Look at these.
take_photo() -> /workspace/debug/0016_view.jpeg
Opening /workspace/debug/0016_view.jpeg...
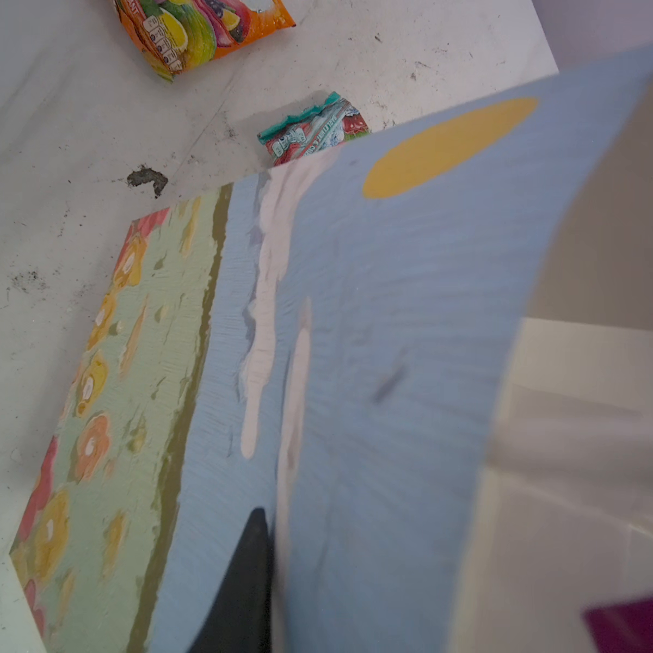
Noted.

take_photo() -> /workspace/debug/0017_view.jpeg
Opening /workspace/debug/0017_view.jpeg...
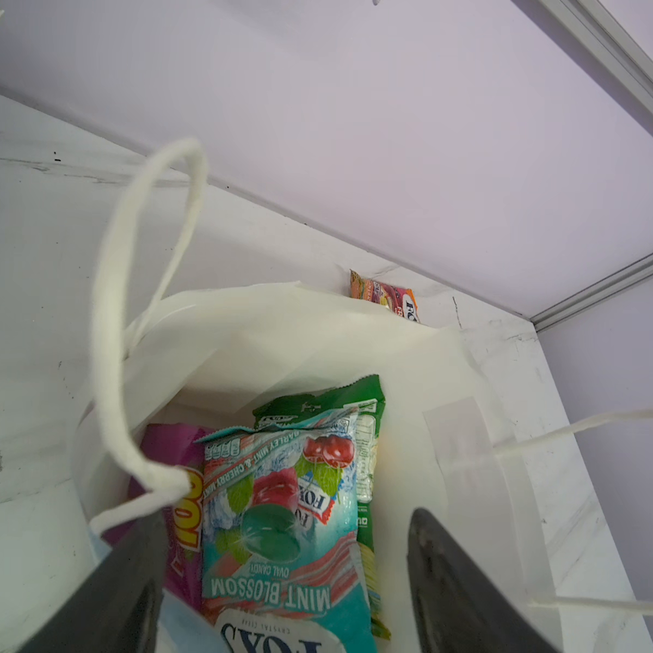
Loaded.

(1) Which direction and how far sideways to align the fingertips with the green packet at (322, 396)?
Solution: I'd say 0.029 metres right.
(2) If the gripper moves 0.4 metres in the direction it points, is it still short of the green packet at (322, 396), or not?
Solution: no
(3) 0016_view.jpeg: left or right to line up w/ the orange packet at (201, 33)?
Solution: Confirmed: left.
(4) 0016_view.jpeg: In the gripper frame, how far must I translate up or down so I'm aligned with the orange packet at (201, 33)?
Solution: A correction of 0.153 metres up.
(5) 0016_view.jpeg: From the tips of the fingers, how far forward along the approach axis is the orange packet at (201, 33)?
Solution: 0.325 metres forward.
